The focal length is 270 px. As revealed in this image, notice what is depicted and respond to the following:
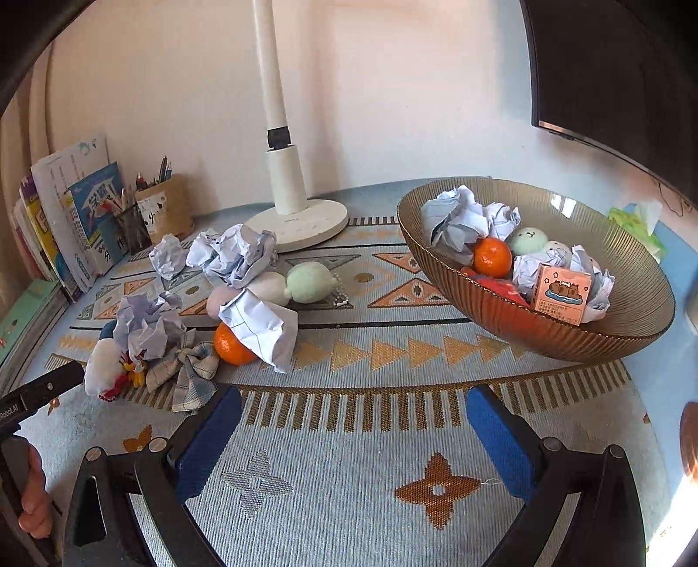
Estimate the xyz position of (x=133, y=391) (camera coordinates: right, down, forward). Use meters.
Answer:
(-0.192, 0.072, 0.170)

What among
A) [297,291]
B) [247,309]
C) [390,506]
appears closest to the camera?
[390,506]

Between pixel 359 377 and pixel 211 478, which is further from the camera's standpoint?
pixel 359 377

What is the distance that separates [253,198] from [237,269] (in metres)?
0.310

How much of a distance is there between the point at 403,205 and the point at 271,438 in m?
0.204

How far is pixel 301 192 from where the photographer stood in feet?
1.192

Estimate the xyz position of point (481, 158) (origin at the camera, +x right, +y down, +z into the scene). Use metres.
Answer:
(0.216, -0.253, 0.362)

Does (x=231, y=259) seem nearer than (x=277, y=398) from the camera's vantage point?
No

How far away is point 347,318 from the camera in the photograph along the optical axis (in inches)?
8.60

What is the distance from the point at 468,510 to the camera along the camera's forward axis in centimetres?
10.0

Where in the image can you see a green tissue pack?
[638, 223]

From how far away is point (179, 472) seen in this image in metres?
0.053

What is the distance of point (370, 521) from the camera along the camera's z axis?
0.104 m

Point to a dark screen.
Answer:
(619, 79)

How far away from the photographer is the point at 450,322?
203 mm

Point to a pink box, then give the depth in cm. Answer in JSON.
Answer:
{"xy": [562, 294], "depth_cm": 14.5}

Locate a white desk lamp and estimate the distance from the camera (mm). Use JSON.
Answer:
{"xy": [291, 213], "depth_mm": 370}

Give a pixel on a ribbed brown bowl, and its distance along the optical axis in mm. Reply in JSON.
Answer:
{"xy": [567, 340], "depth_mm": 100}

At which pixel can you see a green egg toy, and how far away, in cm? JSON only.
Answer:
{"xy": [307, 284], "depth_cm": 21.1}

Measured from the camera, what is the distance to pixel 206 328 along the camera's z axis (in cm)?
22.4

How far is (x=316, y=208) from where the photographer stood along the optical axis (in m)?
0.377

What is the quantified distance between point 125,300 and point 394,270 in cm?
25.0

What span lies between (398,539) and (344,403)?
0.090 meters
